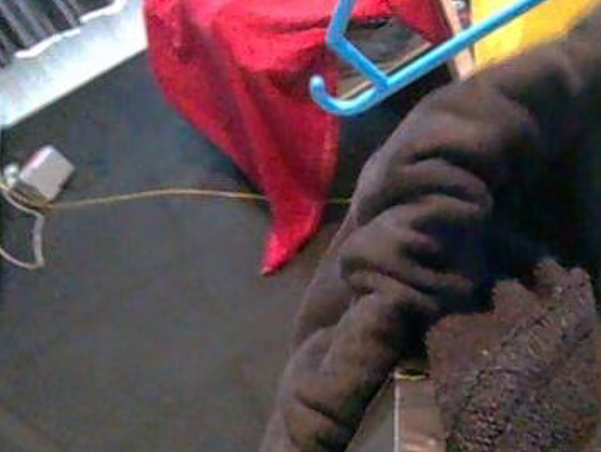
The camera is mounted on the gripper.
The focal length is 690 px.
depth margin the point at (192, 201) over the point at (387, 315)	144 centimetres.
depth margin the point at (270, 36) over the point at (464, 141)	99 centimetres.
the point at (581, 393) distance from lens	9 centimetres.
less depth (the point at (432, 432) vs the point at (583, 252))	The point at (432, 432).
